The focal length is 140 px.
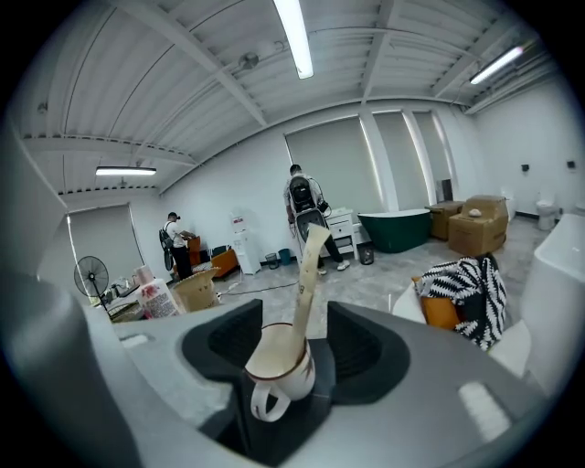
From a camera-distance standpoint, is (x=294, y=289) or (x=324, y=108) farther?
(x=324, y=108)

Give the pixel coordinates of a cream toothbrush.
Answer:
[310, 270]

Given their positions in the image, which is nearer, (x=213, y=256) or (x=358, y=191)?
(x=358, y=191)

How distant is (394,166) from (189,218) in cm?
507.7

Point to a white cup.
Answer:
(279, 366)

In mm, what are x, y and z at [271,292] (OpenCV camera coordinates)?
(-299, 839, 1858)

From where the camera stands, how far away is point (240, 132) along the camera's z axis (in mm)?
2399

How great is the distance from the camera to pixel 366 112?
205.9 centimetres

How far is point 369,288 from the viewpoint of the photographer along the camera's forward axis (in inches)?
54.15

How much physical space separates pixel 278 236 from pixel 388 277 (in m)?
2.12

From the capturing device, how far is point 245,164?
9.019 feet

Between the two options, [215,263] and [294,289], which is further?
[215,263]

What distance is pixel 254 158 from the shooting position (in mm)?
2696

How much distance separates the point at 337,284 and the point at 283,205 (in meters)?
1.83

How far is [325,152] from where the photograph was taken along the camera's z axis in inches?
98.03

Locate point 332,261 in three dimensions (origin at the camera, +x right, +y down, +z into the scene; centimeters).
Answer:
(69.0, 50.7, 234.3)

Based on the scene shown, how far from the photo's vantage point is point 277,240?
2922mm

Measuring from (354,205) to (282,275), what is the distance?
6.298 feet

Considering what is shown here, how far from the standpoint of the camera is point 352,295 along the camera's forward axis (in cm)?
135.6
